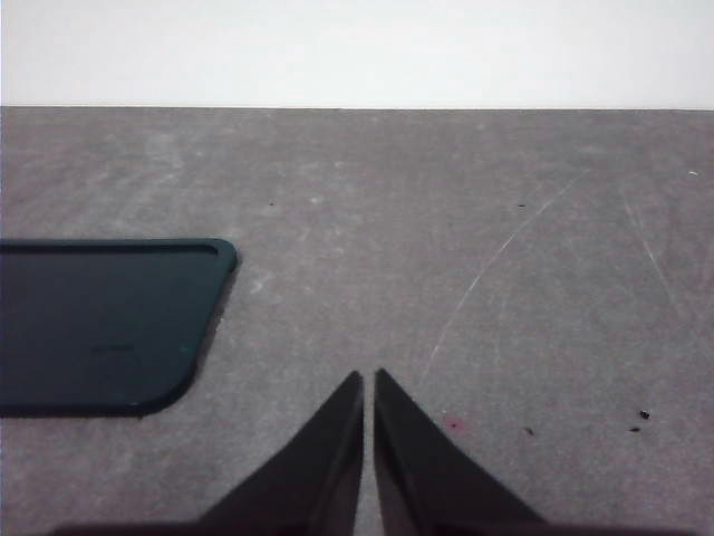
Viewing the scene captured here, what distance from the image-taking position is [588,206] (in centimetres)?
45.6

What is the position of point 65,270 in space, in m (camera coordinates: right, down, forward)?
(-0.212, 0.003, 0.357)

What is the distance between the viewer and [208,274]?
0.35m

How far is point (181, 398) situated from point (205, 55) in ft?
1.72

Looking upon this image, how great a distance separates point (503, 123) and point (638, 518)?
52.2cm

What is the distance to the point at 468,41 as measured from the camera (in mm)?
631

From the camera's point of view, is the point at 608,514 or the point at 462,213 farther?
the point at 462,213

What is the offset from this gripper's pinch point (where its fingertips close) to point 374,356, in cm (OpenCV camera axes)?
(0.4, 2.3, 17.1)

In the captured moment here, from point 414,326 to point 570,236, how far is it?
177 millimetres

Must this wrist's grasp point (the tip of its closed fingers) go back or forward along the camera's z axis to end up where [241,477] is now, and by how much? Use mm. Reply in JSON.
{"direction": "forward", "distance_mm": 105}

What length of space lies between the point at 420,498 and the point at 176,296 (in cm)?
29.4

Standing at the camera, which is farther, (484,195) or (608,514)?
(484,195)

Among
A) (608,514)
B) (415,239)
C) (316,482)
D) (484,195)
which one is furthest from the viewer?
(484,195)

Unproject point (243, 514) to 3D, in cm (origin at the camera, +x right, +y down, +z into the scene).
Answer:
(-1.7, 3.3, 6.8)

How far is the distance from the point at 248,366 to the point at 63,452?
0.10 metres

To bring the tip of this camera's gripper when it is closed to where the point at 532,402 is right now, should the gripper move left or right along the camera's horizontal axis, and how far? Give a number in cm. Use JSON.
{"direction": "right", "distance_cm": 8.7}

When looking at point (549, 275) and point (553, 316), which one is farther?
point (549, 275)

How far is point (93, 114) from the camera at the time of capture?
25.90 inches

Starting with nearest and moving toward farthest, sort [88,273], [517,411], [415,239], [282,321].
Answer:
[517,411]
[282,321]
[88,273]
[415,239]

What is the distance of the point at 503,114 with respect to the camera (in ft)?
2.21

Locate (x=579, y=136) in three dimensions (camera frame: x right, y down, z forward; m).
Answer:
(0.256, -0.156, 0.606)

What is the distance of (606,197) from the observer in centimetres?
47.2

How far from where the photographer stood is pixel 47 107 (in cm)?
67.8

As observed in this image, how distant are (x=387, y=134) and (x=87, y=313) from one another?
1.314 ft

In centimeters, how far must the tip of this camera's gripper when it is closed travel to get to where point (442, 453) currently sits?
4.2

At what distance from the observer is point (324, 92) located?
0.67 m

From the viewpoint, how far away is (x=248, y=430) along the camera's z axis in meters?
0.25
